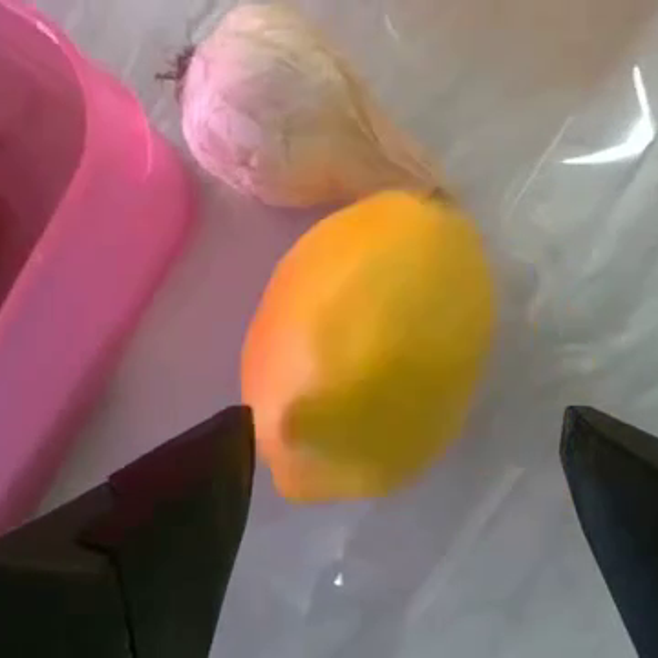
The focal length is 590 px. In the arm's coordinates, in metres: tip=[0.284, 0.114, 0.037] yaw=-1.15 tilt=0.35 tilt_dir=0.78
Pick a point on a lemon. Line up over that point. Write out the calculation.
Lemon: at (368, 348)
Going straight down, the gripper lands at: (418, 427)
Error right in the picture ~ -0.009 m
Error up in the picture ~ 0.016 m
Picture right, in the arm's axes = (cos(yaw), sin(yaw)) = (cos(-1.15), sin(-1.15)) = (0.408, -0.913)
Picture up, in the arm's axes = (-sin(yaw), cos(yaw)) = (0.913, 0.408)
Move = error right * picture right + error up * picture up = -0.009 * (0.408, -0.913) + 0.016 * (0.913, 0.408) = (0.011, 0.015) m
Target = tip + move = (0.284, 0.114) + (0.011, 0.015) = (0.295, 0.129) m
Distance to move = sqrt(0.011**2 + 0.015**2) = 0.019 m
Already lined up (within 0.02 m)? 0.019 < 0.02, so yes
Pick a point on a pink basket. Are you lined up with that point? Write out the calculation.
Pink basket: at (48, 313)
Going straight down, the gripper lands at: (418, 427)
Error right in the picture ~ -0.071 m
Error up in the picture ~ 0.023 m
Picture right, in the arm's axes = (cos(yaw), sin(yaw)) = (cos(-1.15), sin(-1.15)) = (0.408, -0.913)
Picture up, in the arm's axes = (-sin(yaw), cos(yaw)) = (0.913, 0.408)
Move = error right * picture right + error up * picture up = -0.071 * (0.408, -0.913) + 0.023 * (0.913, 0.408) = (-0.008, 0.074) m
Target = tip + move = (0.284, 0.114) + (-0.008, 0.074) = (0.276, 0.188) m
Distance to move = sqrt((-0.008)**2 + 0.074**2) = 0.074 m
Lined up (within 0.02 m)? 0.074 >= 0.02, so no
